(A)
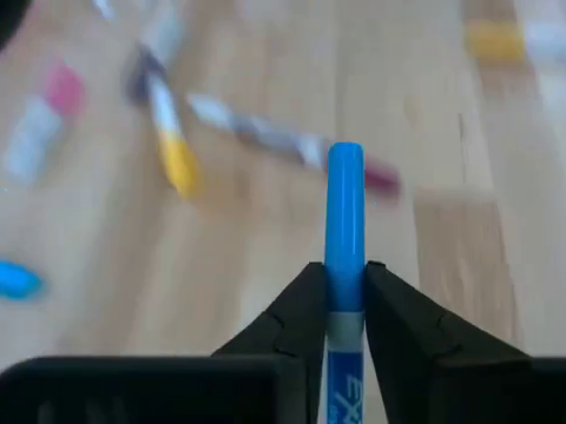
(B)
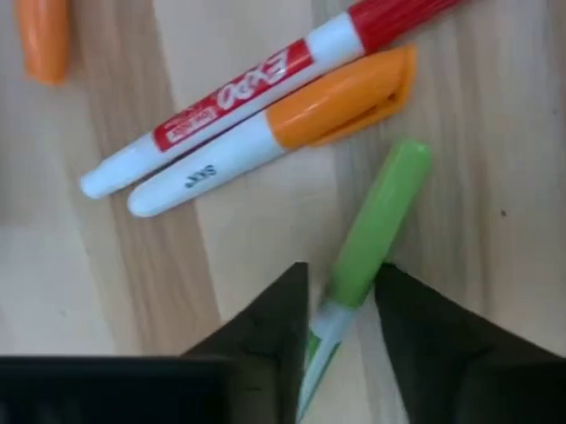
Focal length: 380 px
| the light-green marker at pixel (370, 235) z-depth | 94 mm |
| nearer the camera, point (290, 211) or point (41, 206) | Point (290, 211) |
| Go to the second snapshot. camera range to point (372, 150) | 97 mm |
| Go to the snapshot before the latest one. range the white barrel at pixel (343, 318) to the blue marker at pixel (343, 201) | 32 mm |
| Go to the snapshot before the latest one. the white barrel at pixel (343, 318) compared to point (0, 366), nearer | The white barrel at pixel (343, 318) |
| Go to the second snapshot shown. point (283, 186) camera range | 105 mm |
